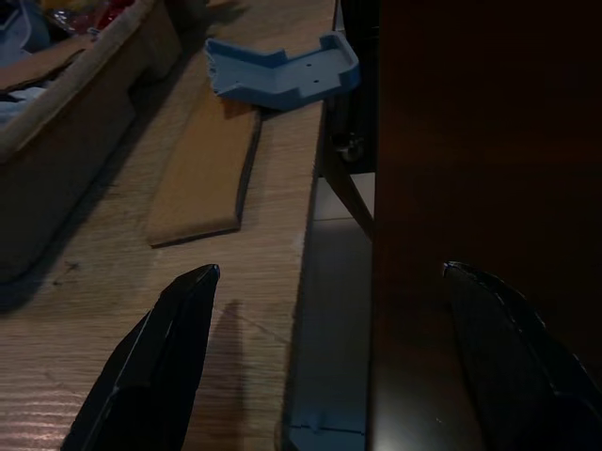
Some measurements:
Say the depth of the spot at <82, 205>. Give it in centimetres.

18.6cm

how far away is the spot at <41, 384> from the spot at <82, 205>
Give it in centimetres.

9.1cm

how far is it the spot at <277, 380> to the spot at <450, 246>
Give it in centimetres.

7.1cm

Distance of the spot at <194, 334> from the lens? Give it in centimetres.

8.6cm

